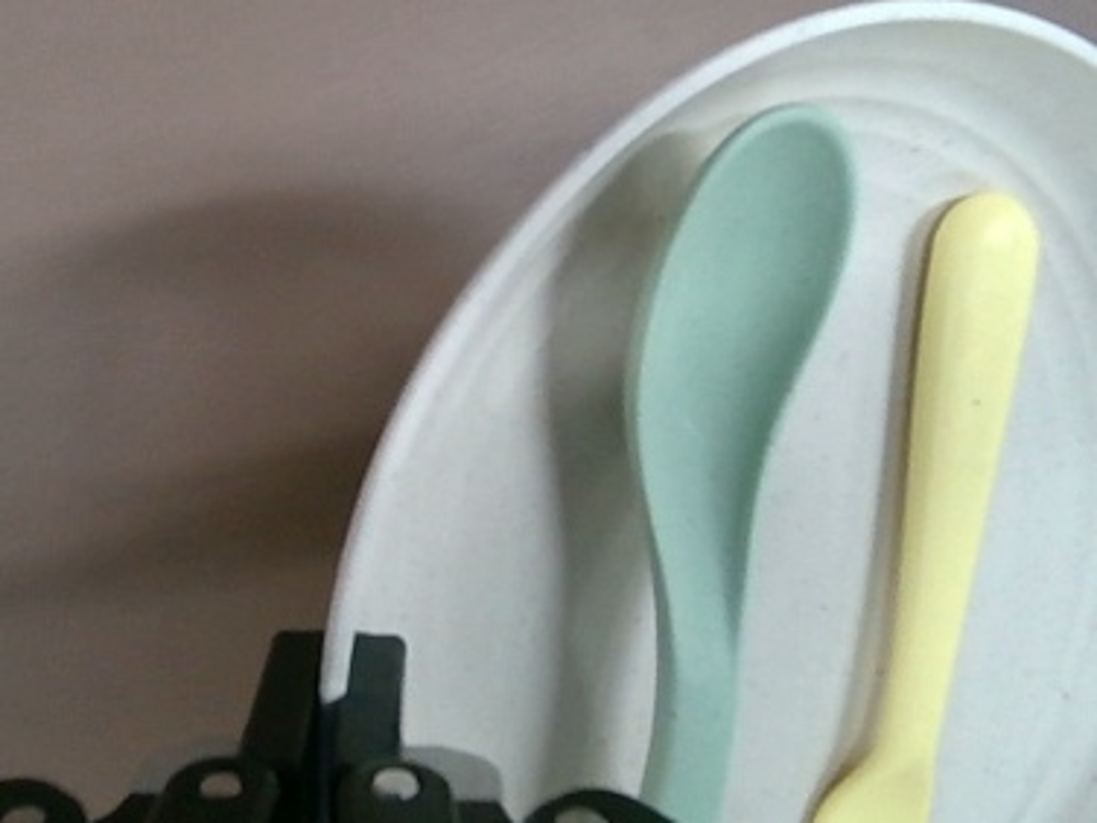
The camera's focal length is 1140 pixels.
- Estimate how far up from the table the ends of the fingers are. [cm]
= 12.1
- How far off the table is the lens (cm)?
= 27.8
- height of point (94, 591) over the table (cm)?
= 0.0
